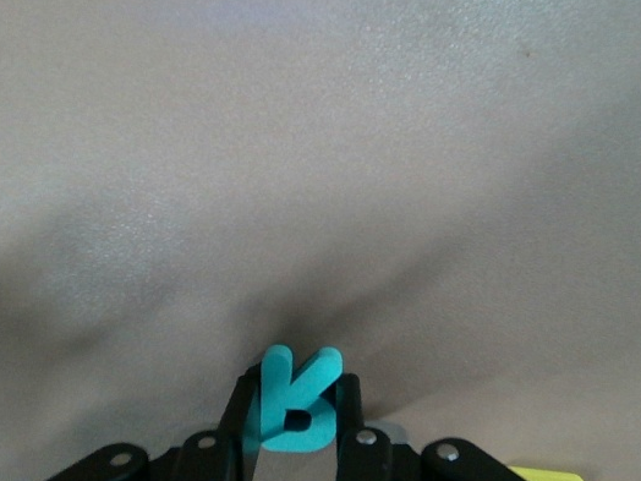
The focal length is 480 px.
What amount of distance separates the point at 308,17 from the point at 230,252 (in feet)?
0.249

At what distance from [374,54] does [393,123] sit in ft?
0.069

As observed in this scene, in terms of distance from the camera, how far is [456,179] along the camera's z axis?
14.5 cm

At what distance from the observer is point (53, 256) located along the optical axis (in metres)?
0.157

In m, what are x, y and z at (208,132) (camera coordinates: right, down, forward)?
(-0.035, -0.033, 0.146)

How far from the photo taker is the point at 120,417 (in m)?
0.168

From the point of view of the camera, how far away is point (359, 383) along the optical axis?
0.503 feet

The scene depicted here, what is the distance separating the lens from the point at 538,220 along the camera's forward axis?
0.146 m

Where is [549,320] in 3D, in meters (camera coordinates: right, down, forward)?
(0.075, 0.026, 0.153)

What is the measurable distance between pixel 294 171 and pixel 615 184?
100 millimetres

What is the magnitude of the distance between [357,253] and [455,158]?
0.042 m

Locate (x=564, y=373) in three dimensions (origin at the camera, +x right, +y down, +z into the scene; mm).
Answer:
(81, 44, 156)

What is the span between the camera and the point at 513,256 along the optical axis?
14.9 centimetres

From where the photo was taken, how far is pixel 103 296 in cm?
15.9

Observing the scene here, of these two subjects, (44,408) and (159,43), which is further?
(44,408)

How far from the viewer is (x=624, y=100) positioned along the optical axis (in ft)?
0.452

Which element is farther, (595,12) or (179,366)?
(179,366)

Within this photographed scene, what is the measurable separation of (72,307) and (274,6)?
0.117m

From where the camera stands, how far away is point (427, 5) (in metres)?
0.135

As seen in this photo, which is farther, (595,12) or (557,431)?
(557,431)

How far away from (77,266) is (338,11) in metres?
0.116
